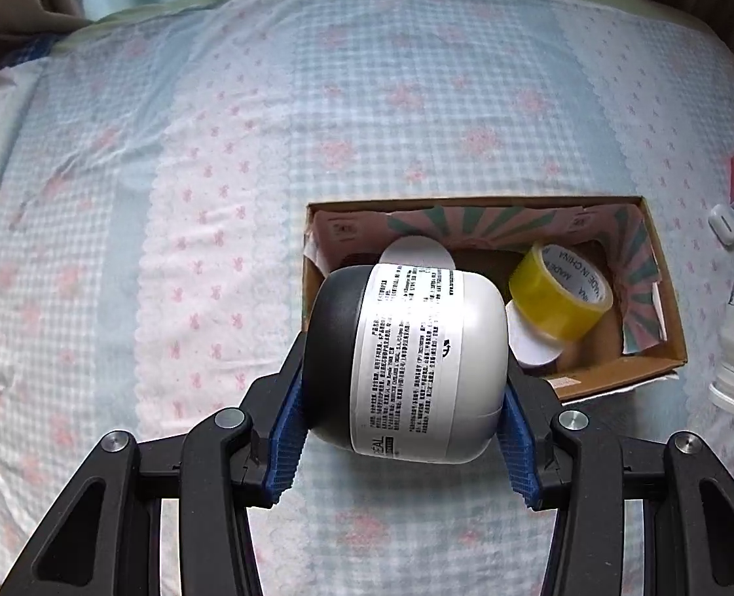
> Where along the depth axis is the bed near column 141, row 234, counting from the camera? Use cm.
roughly 42.7 cm
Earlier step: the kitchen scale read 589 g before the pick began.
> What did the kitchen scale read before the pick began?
589 g
> Estimate the camera's range to pixel column 570, row 57. Use cm.
roughly 47.4 cm
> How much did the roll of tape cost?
The photo doesn't show what the tape cost.
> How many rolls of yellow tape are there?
There is one roll of yellow tape.
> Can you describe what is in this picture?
A gripper holds a black and white container with a printed label above a patterned cloth, with an open cardboard box holding a roll of yellow tape and some white round items behind it.
